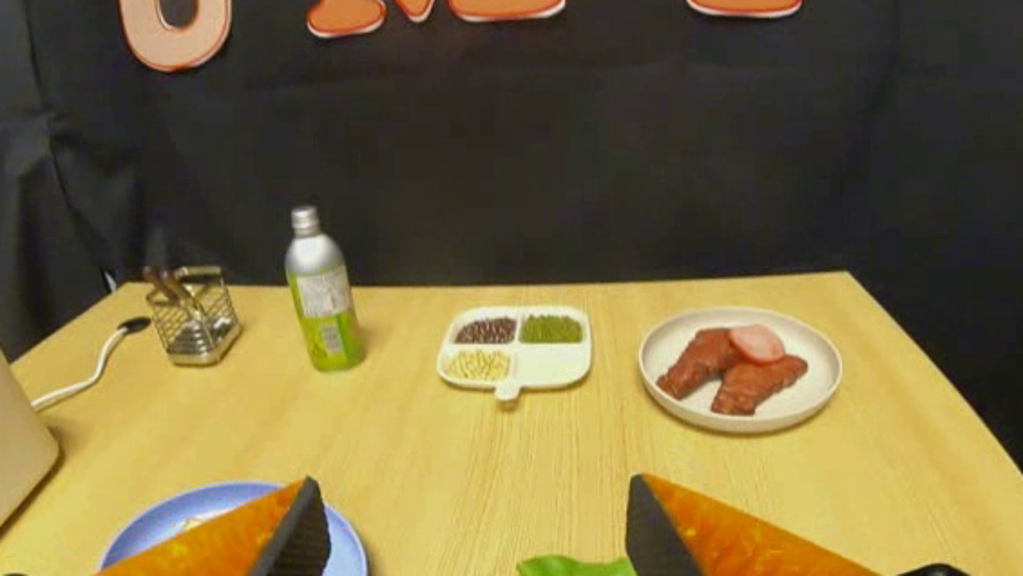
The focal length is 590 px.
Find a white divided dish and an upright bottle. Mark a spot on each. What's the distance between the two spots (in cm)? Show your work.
White divided dish: pixel (515, 348), depth ≈ 64.8 cm
Upright bottle: pixel (323, 292), depth ≈ 61.1 cm
Difference across the image ≈ 21.8 cm
Depth difference = 64.8 - 61.1 = 3.7 cm
Straight-line distance = sqrt(difference across the image^2 + depth difference^2) = sqrt(21.8^2 + 3.7^2) = 22.1 cm
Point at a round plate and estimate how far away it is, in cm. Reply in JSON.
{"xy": [741, 370], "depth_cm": 53.4}
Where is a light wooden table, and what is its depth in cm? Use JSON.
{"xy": [430, 477], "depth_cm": 47.5}
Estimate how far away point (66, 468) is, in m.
0.465
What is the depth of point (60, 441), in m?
0.509
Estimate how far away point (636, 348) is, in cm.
65.1
